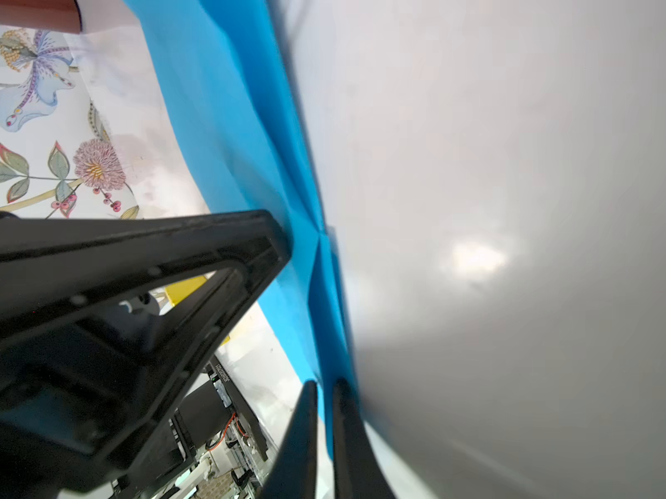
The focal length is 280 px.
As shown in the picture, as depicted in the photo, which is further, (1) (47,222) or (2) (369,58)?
(1) (47,222)

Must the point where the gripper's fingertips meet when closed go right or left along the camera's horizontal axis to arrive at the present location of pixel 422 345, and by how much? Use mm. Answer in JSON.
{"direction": "right", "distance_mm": 23}

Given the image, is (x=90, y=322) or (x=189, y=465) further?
(x=189, y=465)

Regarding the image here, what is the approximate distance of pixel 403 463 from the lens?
0.087 meters

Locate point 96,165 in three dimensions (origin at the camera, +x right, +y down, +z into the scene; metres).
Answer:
(-0.449, -0.149, 0.504)

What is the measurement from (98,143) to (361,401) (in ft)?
2.139

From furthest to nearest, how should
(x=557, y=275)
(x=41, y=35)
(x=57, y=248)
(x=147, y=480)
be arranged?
(x=41, y=35) > (x=147, y=480) > (x=57, y=248) > (x=557, y=275)

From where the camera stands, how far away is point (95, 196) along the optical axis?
51.1cm

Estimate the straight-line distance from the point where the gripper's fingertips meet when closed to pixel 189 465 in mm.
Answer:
351

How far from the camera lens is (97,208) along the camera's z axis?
51.7cm

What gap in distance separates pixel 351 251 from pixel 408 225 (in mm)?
19

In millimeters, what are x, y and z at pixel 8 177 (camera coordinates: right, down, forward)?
(-538, -112, 434)

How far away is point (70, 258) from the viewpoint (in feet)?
0.207

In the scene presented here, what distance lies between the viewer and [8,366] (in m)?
0.059

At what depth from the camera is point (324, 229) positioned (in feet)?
0.226

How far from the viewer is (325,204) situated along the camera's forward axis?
0.214ft

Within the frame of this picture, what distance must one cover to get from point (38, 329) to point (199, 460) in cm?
40.2

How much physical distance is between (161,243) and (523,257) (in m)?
0.074

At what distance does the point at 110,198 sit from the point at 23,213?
125 mm

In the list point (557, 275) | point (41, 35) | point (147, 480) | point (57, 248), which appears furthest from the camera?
point (41, 35)

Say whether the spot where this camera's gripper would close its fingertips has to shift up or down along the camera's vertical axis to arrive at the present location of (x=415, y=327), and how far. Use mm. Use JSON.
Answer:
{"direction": "up", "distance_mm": 31}

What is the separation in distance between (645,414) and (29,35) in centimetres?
74.2

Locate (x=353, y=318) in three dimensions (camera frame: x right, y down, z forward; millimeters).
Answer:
(5, 17, 76)

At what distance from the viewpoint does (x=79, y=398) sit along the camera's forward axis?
0.247ft

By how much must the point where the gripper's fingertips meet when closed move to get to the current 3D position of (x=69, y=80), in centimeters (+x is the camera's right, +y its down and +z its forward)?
(-46.0, -32.6, 36.3)

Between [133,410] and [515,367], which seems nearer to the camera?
[515,367]

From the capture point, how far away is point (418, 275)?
0.052 m
